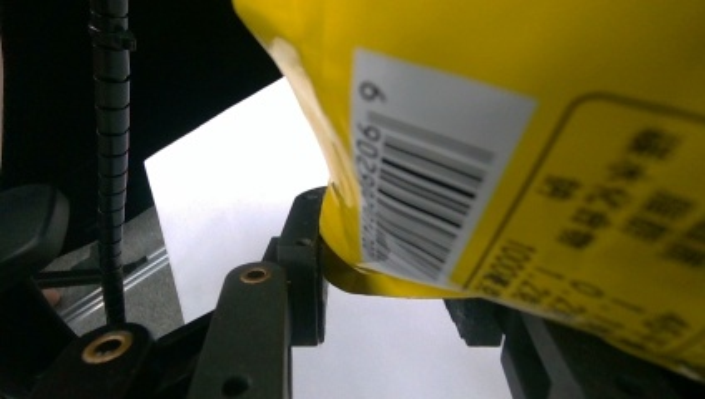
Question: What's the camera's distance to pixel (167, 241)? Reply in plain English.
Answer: About 29.7 cm from the camera.

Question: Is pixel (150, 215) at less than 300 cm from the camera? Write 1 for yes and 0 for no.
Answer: 1

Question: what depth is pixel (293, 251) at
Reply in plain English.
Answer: It's about 8.0 cm away.

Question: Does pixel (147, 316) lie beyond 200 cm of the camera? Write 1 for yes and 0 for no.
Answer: 0

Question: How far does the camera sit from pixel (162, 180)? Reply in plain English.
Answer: That's 34.8 cm.

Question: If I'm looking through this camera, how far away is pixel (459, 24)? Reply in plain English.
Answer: Looks like 3.6 cm.

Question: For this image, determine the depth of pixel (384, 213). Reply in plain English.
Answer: The depth is 5.8 cm.

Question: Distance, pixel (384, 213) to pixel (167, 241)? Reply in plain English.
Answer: It comes to 28.8 cm.

